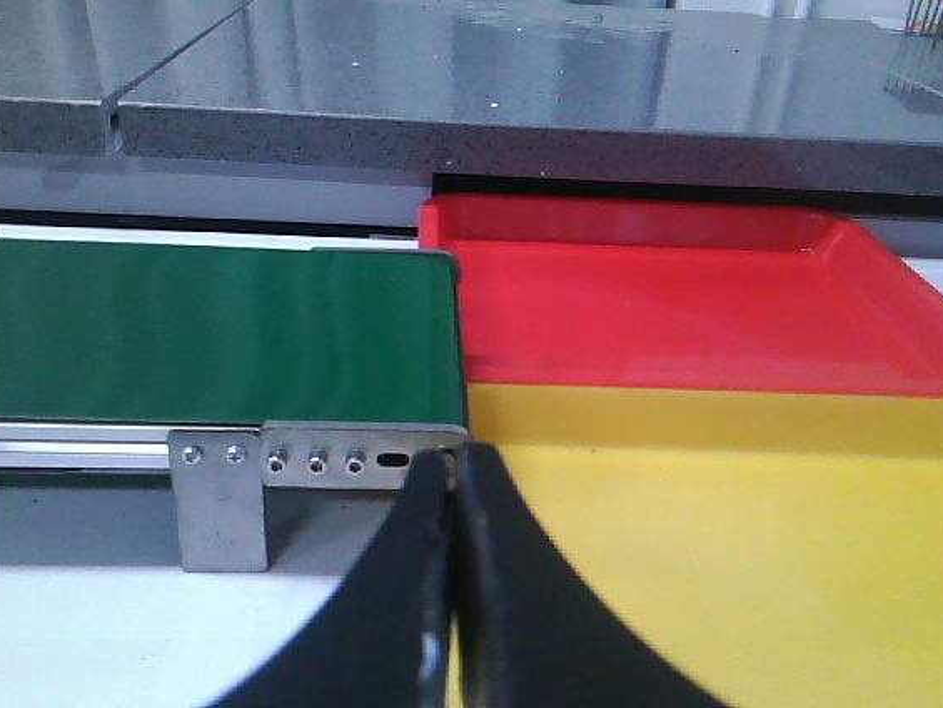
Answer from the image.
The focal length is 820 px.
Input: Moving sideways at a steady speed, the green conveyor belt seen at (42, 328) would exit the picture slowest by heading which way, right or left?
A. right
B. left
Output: A.
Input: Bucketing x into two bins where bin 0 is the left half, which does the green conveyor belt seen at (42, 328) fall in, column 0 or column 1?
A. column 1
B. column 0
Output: B.
